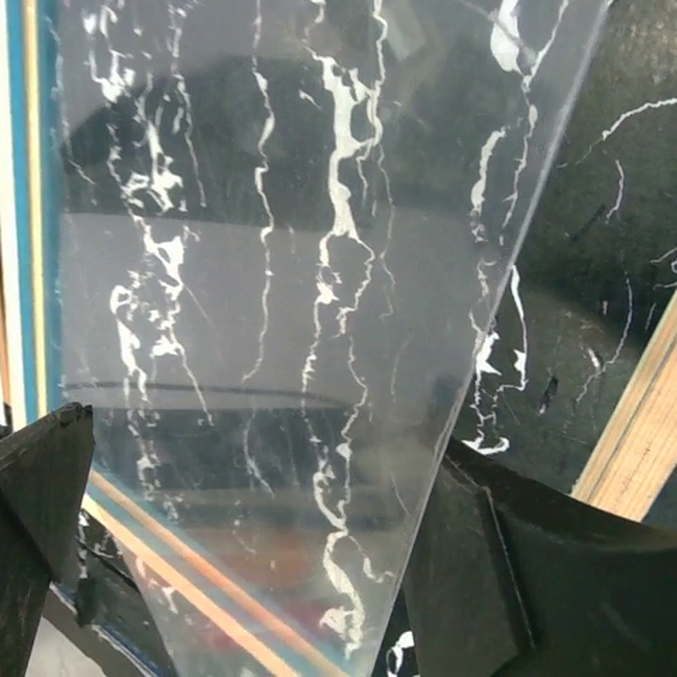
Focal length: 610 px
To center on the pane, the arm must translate right.
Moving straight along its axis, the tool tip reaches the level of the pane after 0.121 m.
